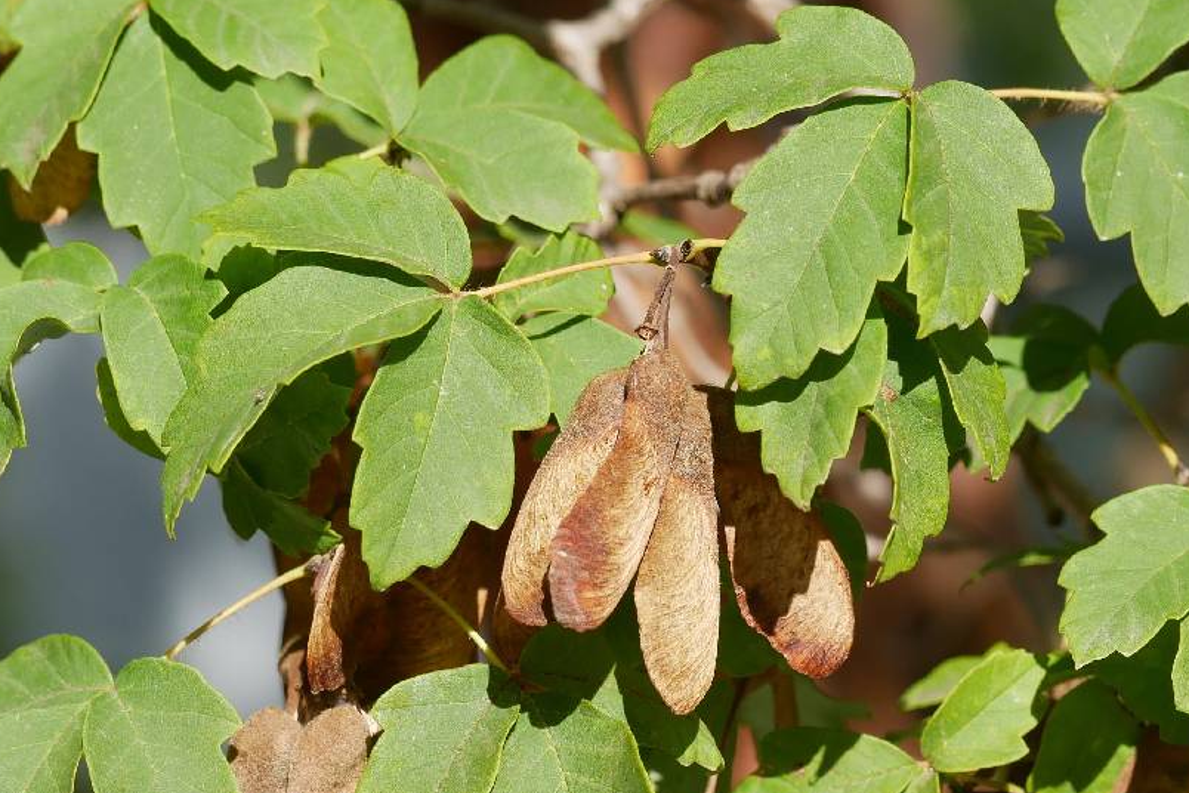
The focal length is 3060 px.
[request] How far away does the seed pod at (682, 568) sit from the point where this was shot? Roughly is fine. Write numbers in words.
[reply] thirteen inches
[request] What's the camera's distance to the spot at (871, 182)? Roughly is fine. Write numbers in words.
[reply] thirteen inches
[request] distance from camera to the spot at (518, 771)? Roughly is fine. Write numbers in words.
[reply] thirteen inches
